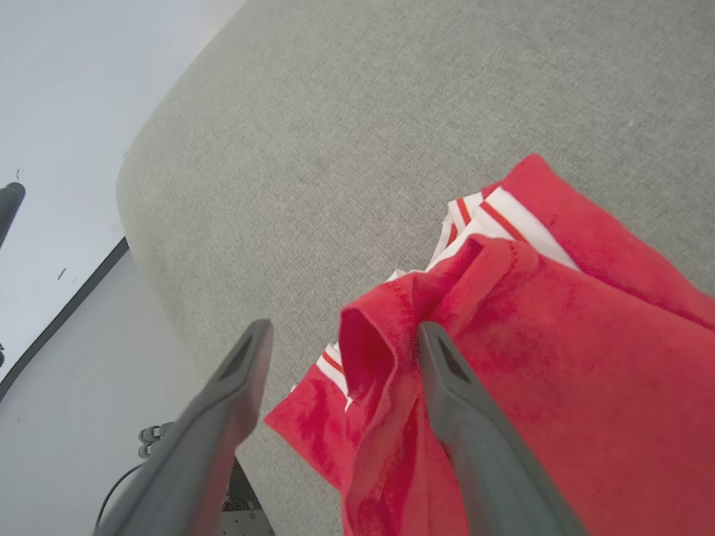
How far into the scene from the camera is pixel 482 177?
0.20 m

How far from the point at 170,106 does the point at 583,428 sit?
0.43 m

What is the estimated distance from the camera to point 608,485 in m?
0.14

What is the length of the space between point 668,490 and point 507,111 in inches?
7.45

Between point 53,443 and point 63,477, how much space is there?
89 millimetres

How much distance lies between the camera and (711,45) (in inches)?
7.12

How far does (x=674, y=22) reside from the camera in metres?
0.19

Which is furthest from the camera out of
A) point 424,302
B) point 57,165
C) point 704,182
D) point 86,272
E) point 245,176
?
point 86,272

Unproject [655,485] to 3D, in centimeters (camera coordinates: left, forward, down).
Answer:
(-11.3, 14.0, 8.2)

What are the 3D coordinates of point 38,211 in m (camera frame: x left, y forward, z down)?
(0.644, 0.697, -0.115)

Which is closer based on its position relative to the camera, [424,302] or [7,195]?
[424,302]

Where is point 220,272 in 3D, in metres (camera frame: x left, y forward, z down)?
(0.105, 0.278, 0.003)

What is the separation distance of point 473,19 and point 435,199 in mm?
134

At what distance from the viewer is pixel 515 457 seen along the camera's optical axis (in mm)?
69

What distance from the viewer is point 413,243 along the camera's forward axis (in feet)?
0.69

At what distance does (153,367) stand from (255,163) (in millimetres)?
652

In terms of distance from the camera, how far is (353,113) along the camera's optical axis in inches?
10.12

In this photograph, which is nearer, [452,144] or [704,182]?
[704,182]

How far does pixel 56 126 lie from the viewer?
0.62 metres

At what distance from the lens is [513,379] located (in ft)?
0.53

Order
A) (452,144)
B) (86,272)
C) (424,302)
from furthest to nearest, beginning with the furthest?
(86,272)
(452,144)
(424,302)

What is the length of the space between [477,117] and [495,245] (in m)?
0.10

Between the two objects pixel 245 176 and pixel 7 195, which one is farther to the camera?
pixel 245 176
